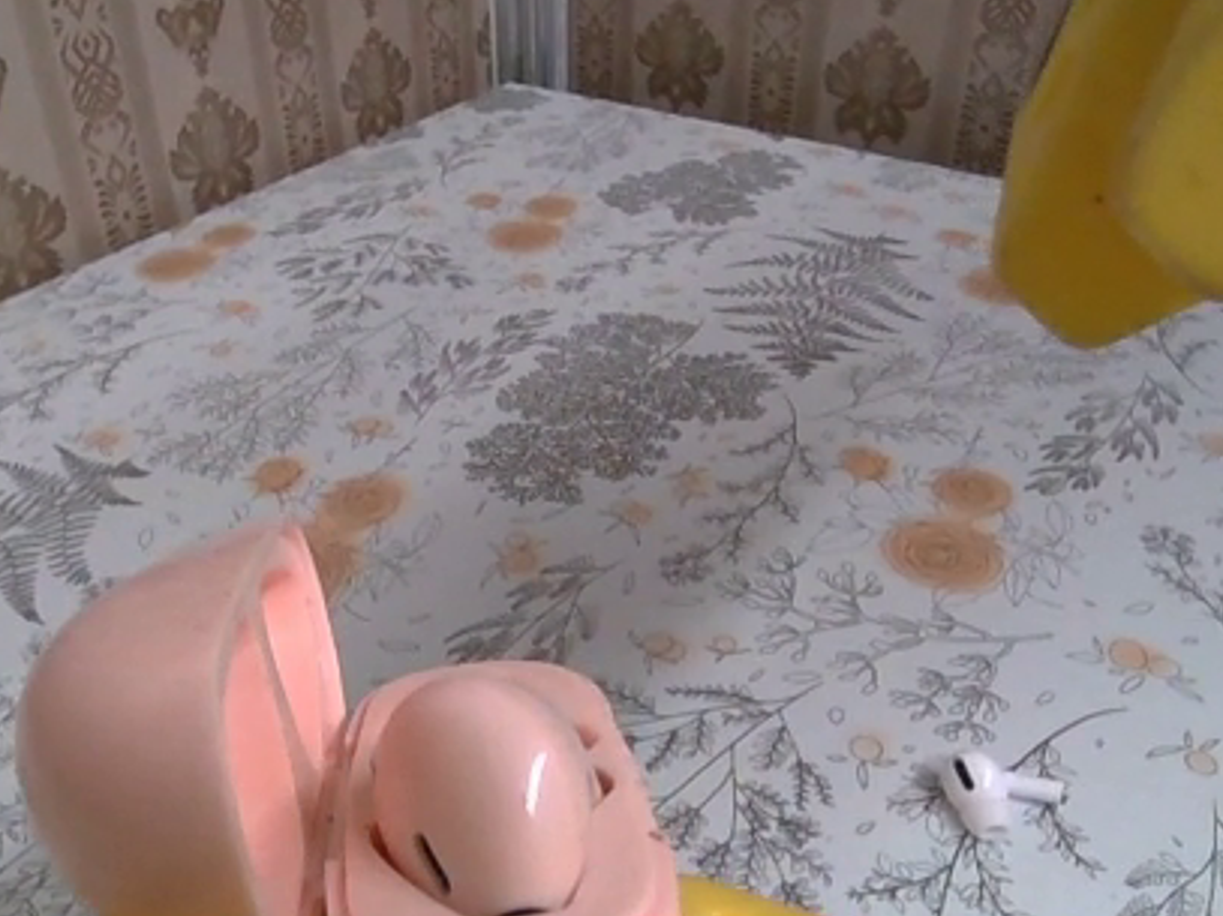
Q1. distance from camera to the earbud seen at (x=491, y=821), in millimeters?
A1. 62 mm.

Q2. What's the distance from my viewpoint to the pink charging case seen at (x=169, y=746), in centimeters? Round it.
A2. 6 cm.

